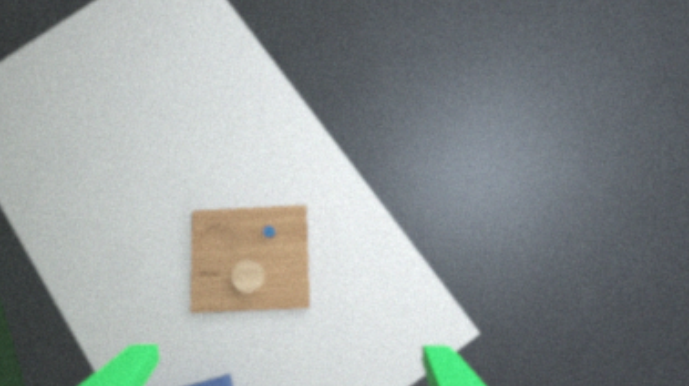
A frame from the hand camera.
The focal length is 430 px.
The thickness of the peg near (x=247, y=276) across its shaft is 3.4 cm.
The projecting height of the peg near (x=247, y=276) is 1.0 cm.
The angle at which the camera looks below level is 76°.
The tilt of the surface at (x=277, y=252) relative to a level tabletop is 0°.
